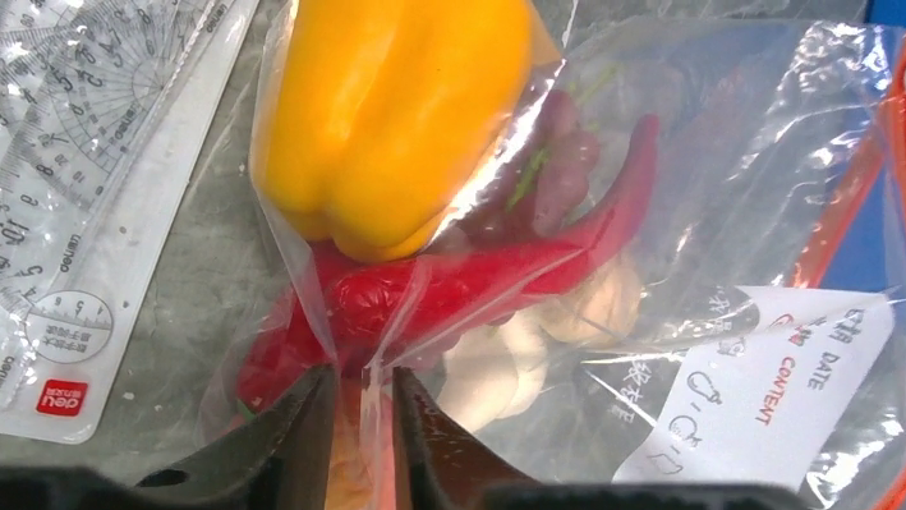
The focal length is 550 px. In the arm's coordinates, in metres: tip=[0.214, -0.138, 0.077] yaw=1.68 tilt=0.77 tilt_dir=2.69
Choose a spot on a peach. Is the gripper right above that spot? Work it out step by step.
Peach: at (355, 492)
Where the gripper would land: (350, 365)
Offset right in the image ≈ 0.003 m
Offset up in the image ≈ -0.044 m
Image right, in the arm's axes = (cos(yaw), sin(yaw)) = (cos(1.68), sin(1.68)) = (-0.109, 0.994)
Image up, in the arm's axes = (-sin(yaw), cos(yaw)) = (-0.994, -0.109)
Move = offset right × image right + offset up × image up = 0.003 × (-0.109, 0.994) + (-0.044) × (-0.994, -0.109) = (0.043, 0.008) m
Goal = tip + move = (0.214, -0.138) + (0.043, 0.008) = (0.257, -0.130) m
Distance to move = √(0.043² + 0.008²) = 0.044 m
Lined up (within 0.02 m)? 0.044 ≥ 0.02, so no
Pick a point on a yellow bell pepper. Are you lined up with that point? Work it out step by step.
Yellow bell pepper: at (394, 115)
Where the gripper would land: (350, 365)
Offset right in the image ≈ 0.006 m
Offset up in the image ≈ 0.067 m
Image right, in the arm's axes = (cos(yaw), sin(yaw)) = (cos(1.68), sin(1.68)) = (-0.109, 0.994)
Image up, in the arm's axes = (-sin(yaw), cos(yaw)) = (-0.994, -0.109)
Move = offset right × image right + offset up × image up = 0.006 × (-0.109, 0.994) + 0.067 × (-0.994, -0.109) = (-0.067, -0.001) m
Goal = tip + move = (0.214, -0.138) + (-0.067, -0.001) = (0.147, -0.139) m
Distance to move = √((-0.067)² + (-0.001)²) = 0.067 m
Lined up (within 0.02 m)? 0.067 ≥ 0.02, so no
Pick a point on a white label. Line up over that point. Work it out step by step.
White label: at (758, 396)
Where the gripper would land: (350, 365)
Offset right in the image ≈ 0.138 m
Offset up in the image ≈ -0.020 m
Image right, in the arm's axes = (cos(yaw), sin(yaw)) = (cos(1.68), sin(1.68)) = (-0.109, 0.994)
Image up, in the arm's axes = (-sin(yaw), cos(yaw)) = (-0.994, -0.109)
Move = offset right × image right + offset up × image up = 0.138 × (-0.109, 0.994) + (-0.020) × (-0.994, -0.109) = (0.005, 0.139) m
Goal = tip + move = (0.214, -0.138) + (0.005, 0.139) = (0.219, 0.001) m
Distance to move = √(0.005² + 0.139²) = 0.139 m
Lined up already (within 0.02 m)? 0.139 ≥ 0.02, so no
